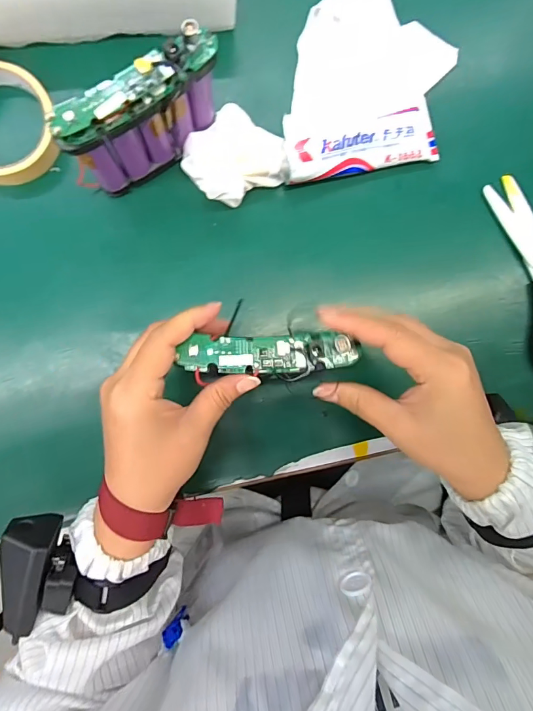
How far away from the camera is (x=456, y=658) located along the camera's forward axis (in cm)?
20.9

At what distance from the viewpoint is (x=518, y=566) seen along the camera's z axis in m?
0.277

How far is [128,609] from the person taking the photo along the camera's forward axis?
0.886 feet

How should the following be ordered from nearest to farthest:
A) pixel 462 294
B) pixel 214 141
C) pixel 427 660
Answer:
1. pixel 427 660
2. pixel 214 141
3. pixel 462 294

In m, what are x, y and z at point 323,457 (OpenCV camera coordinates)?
(0.048, 0.086, 0.347)

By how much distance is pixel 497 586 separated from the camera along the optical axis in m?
0.250

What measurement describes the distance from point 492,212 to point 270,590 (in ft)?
1.152

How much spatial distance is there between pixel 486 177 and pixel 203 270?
256 mm

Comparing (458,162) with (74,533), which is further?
(458,162)

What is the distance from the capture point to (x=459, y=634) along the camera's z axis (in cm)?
22.2

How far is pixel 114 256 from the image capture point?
34.3 centimetres

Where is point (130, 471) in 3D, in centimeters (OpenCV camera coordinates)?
(-7.9, 6.8, 24.0)

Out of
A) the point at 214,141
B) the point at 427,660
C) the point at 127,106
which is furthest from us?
the point at 214,141

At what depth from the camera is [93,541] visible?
0.257 meters

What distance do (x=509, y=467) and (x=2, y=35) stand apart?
1.563ft

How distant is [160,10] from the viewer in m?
0.322

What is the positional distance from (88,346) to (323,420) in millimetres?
203

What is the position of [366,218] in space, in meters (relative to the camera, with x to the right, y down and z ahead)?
(0.086, -0.119, 0.357)

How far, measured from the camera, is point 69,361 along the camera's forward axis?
339 millimetres

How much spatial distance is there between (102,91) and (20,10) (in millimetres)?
136

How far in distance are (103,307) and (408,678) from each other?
1.038ft

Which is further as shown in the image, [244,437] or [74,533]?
[244,437]

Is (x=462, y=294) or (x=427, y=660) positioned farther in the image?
(x=462, y=294)
